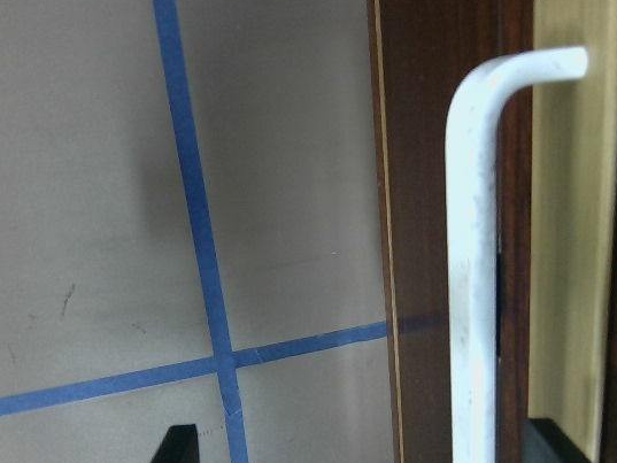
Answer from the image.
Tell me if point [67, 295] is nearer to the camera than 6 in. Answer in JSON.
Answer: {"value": false}
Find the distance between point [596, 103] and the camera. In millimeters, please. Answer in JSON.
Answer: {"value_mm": 124}
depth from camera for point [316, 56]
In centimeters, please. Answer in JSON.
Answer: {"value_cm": 26.6}
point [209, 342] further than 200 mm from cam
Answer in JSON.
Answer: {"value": true}
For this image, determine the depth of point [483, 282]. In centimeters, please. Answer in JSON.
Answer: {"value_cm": 13.4}
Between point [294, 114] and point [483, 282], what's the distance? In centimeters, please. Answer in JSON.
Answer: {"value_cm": 16.2}
